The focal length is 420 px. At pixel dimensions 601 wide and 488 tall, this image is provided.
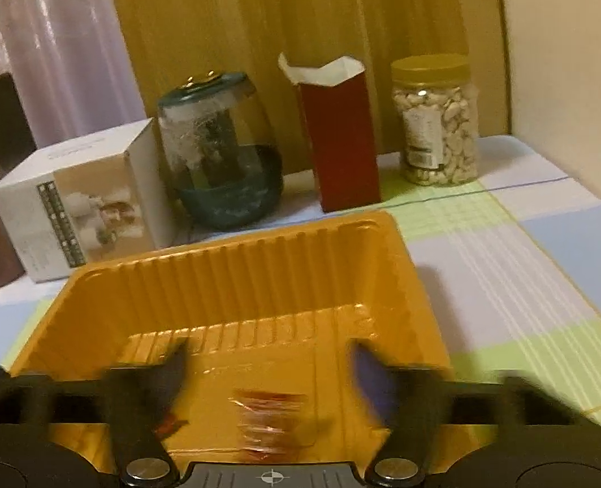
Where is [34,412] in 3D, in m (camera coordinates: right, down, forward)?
(-0.051, 0.033, 0.065)

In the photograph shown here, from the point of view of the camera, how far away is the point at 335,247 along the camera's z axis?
31.5cm

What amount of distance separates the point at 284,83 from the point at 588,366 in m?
0.457

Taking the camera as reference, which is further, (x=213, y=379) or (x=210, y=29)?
(x=210, y=29)

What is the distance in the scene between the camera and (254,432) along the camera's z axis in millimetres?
229

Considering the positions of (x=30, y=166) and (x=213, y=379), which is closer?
(x=213, y=379)

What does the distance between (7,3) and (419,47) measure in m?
1.448

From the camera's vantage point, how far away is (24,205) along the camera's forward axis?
0.401 meters

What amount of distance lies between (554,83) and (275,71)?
353 millimetres

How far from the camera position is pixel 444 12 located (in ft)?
1.565

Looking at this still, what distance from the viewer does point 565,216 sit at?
1.217 ft

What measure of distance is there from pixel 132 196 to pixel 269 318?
19.8cm

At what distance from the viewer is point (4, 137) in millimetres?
730

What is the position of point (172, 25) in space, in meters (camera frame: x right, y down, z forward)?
(-0.157, -0.276, 0.465)

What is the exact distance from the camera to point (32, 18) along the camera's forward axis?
3.635 feet

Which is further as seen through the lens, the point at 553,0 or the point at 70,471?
the point at 553,0

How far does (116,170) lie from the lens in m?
0.394
